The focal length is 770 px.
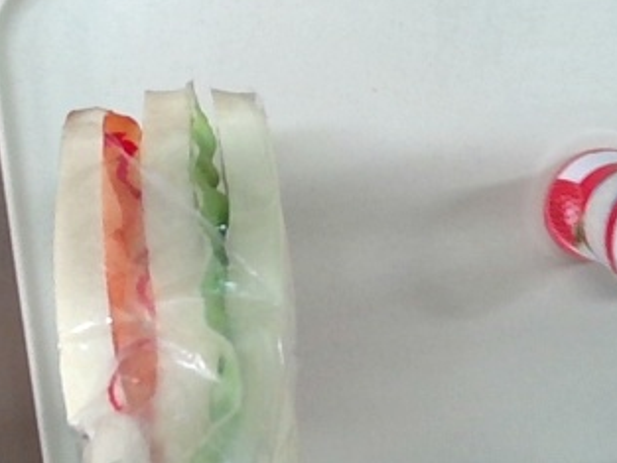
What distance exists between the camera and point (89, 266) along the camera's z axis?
0.455ft

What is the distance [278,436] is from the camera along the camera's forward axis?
5.40 inches

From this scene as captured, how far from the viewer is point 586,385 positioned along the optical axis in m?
0.369

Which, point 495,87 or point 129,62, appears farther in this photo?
point 495,87

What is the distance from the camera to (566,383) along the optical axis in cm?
36.8

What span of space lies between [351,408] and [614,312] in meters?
0.128

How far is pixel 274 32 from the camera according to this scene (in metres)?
0.309

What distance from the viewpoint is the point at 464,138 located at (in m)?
0.332

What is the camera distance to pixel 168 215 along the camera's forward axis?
14.4 centimetres

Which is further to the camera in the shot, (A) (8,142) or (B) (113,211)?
(A) (8,142)

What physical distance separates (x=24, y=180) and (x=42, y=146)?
0.052 ft

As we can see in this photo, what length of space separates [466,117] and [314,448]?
0.163m

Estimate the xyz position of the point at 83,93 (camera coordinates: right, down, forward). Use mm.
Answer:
(-91, -56, 303)

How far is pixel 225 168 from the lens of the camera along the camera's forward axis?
0.157m

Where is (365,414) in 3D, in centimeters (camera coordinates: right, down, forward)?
(2.5, 8.4, 35.6)

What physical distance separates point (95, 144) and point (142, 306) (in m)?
0.041

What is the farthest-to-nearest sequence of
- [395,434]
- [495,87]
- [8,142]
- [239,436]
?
[395,434], [495,87], [8,142], [239,436]

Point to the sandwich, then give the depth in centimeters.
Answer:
[172,330], 13.1 centimeters
